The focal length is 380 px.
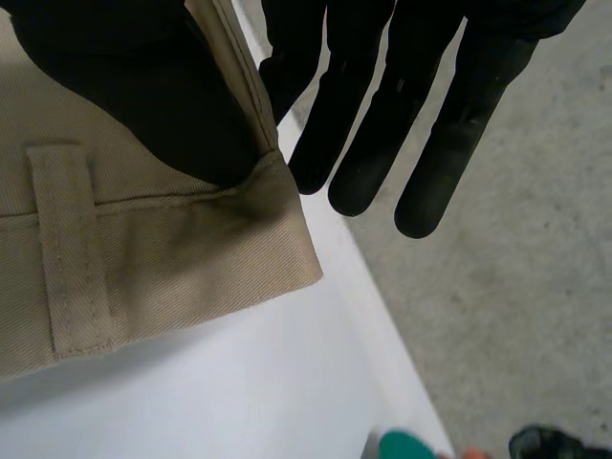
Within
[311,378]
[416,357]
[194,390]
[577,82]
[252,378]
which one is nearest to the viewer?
[194,390]

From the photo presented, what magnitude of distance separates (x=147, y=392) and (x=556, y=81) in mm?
591

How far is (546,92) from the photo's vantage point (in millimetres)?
506

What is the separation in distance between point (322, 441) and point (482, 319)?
36.8 cm

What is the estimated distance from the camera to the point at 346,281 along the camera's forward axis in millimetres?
510

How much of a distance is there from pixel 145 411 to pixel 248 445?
0.255 feet

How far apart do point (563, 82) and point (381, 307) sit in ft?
1.32

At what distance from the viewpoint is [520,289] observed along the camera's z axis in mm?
541

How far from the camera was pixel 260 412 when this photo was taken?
0.26 metres

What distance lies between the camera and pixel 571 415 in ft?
1.75

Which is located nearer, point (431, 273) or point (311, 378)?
point (311, 378)

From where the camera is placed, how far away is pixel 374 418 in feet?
1.30

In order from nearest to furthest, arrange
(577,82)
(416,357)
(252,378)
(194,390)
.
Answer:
1. (194,390)
2. (252,378)
3. (577,82)
4. (416,357)

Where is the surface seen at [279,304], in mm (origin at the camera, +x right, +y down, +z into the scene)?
(-20, 70, 336)

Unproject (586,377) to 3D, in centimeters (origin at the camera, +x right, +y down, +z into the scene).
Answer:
(39.6, 21.0, 52.0)

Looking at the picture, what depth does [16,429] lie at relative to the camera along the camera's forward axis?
0.14 meters

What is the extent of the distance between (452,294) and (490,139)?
236 mm

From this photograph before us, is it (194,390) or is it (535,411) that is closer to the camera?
(194,390)

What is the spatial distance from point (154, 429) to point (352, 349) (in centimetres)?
27.6

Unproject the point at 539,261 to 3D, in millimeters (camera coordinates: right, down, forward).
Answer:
(335, 50, 528)

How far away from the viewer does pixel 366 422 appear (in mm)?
378

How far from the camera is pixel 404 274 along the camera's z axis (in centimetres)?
60.4

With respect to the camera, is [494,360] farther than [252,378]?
Yes
